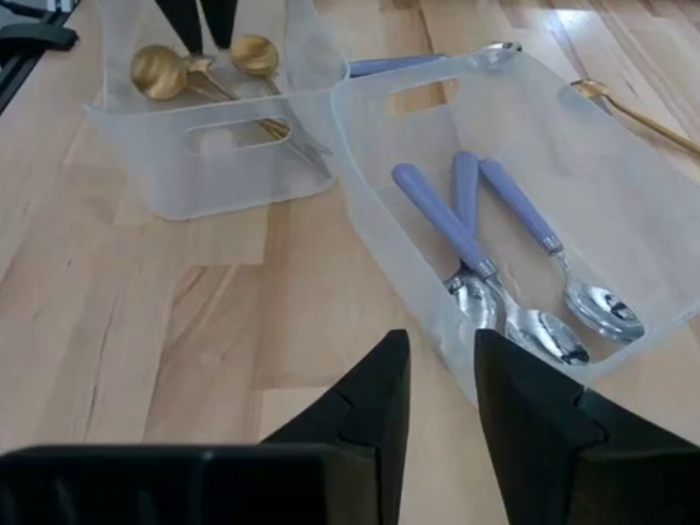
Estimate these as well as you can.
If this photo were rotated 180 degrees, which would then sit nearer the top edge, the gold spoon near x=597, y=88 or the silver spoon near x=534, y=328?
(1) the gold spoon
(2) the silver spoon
2
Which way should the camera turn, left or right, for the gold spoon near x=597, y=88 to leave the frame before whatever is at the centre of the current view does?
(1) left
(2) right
1
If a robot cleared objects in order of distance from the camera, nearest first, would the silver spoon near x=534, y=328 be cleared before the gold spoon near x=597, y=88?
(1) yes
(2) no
1
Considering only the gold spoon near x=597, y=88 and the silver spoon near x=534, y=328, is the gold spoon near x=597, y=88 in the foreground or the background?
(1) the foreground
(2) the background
2
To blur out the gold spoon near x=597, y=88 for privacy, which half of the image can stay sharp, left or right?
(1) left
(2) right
1
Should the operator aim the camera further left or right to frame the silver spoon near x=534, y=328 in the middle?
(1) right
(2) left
1
